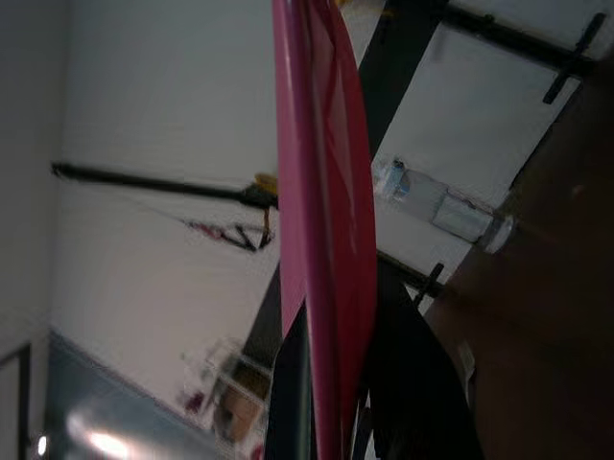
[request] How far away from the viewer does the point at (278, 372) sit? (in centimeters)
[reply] 7.0 cm
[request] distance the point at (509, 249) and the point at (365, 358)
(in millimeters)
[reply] 564 mm
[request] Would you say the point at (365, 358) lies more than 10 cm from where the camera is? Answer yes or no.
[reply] No
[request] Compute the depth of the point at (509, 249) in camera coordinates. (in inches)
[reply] 22.1 in
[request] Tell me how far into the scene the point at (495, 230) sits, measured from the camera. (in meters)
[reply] 0.595 m
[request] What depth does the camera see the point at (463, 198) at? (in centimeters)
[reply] 61.4 cm
